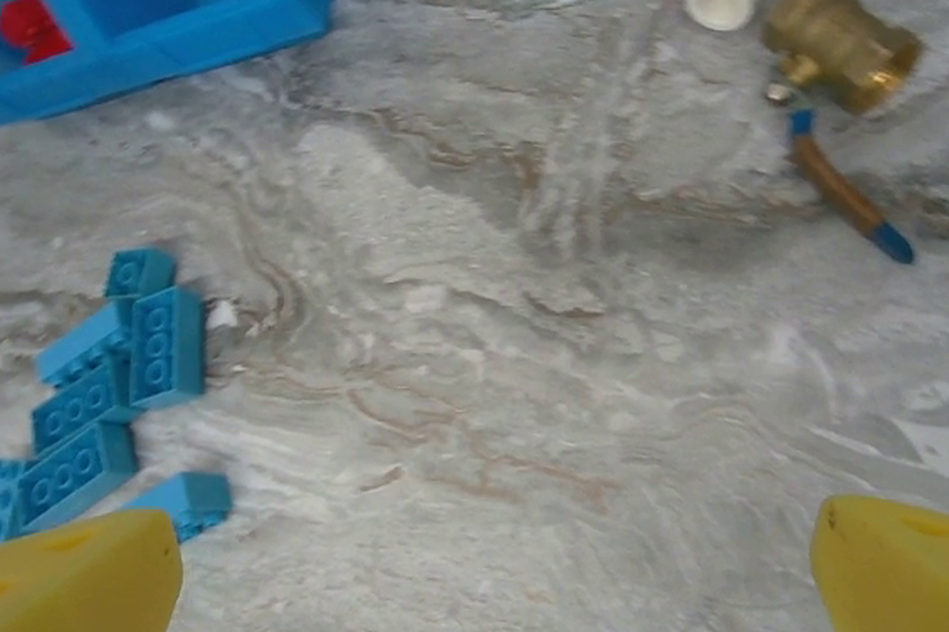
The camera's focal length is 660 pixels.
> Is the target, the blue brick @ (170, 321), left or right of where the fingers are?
left
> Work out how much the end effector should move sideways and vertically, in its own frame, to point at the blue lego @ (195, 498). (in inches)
5.7 in left, 6.3 in down
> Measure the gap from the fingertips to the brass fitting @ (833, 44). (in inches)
about 10.5 in
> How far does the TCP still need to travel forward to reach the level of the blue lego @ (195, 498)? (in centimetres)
about 17.6 cm
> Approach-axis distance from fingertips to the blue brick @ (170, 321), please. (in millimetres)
about 260 mm
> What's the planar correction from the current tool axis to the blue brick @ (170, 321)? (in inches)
7.2 in left, 4.2 in down
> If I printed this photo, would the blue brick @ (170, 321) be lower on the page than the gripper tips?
no
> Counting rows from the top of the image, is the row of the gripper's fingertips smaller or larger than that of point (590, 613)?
smaller
